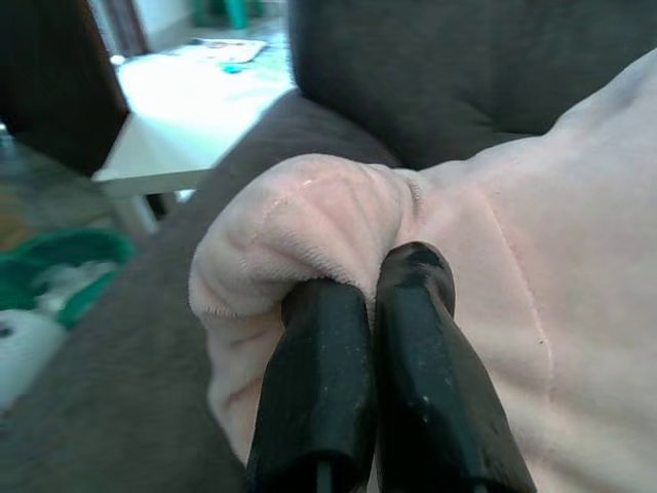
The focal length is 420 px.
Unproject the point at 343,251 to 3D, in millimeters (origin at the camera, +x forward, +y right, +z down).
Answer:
(79, 2, 2)

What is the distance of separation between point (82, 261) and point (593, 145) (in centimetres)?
101.3

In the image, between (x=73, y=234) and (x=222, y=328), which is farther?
(x=73, y=234)

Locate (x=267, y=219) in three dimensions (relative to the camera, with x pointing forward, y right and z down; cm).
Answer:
(8.1, -1.3, -0.4)

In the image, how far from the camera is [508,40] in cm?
52.5

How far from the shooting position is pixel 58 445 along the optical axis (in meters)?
0.254

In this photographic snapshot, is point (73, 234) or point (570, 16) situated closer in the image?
point (570, 16)

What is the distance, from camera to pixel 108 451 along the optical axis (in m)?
0.252

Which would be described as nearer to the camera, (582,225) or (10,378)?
(582,225)

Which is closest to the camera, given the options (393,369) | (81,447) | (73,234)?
(393,369)

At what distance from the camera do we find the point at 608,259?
10.7 cm

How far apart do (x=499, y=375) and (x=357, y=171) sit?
57 mm

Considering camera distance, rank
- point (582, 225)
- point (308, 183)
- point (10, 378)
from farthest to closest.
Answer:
point (10, 378), point (582, 225), point (308, 183)

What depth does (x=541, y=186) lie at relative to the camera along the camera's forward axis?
121 mm

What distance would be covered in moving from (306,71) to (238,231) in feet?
1.871

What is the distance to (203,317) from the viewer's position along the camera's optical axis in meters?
0.100

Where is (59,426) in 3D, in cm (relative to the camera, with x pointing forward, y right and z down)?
(26.2, -17.7, 11.9)

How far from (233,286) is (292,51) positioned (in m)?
0.598

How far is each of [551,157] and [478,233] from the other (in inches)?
1.57

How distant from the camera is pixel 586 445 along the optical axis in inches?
3.54

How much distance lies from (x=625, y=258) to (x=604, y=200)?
17mm

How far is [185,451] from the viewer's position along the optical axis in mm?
258

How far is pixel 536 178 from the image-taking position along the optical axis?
4.84 inches
